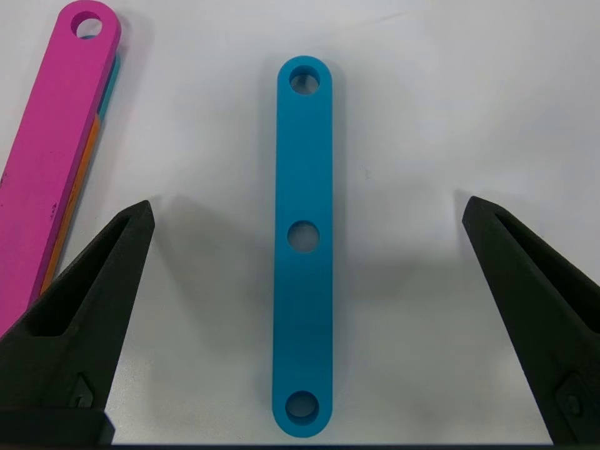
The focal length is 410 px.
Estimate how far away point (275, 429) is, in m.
0.13
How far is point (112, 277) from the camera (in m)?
0.10
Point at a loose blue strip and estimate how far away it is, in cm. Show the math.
Pixel: (303, 300)
Edge pixels: (274, 246), (333, 247)
Size in pixels = √((333 - 274)² + (247 - 246)²) = 59 px
Actual size ≈ 1.8 cm
Distance from the camera = focal length · actual size / size in pixels = 410 · 1.8 / 59 = 12.5 cm
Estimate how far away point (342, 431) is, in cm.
12.8
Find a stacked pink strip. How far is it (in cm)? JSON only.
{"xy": [37, 193], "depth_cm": 12.4}
